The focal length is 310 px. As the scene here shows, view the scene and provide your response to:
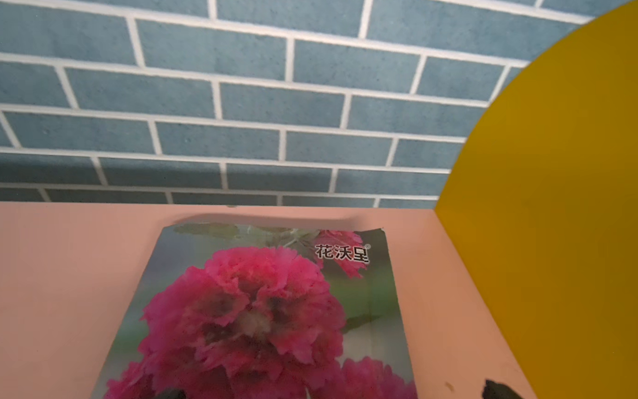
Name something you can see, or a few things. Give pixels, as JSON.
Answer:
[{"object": "seed bag", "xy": [254, 339]}]

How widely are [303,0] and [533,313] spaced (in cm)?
25.6

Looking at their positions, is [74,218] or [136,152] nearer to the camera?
[74,218]

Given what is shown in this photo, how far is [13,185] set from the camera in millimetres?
336

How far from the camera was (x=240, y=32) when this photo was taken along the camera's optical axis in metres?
0.27

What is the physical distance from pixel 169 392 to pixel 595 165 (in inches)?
6.01

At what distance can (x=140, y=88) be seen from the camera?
11.35 inches

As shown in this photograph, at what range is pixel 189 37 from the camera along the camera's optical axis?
26.7 centimetres

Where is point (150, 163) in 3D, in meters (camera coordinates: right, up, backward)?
(-0.175, 0.034, -0.337)

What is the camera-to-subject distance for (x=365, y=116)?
324 mm

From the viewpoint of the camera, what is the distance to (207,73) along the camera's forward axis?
0.29 meters

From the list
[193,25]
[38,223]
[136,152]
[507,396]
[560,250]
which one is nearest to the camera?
[507,396]

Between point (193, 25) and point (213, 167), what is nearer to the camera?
point (193, 25)

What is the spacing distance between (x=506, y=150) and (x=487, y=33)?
0.20 m

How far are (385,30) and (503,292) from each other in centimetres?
22.5

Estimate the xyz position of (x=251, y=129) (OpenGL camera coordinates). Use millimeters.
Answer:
(-68, 65, -321)

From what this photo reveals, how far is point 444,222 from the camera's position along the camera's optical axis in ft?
0.62

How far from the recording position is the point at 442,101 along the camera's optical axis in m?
0.32
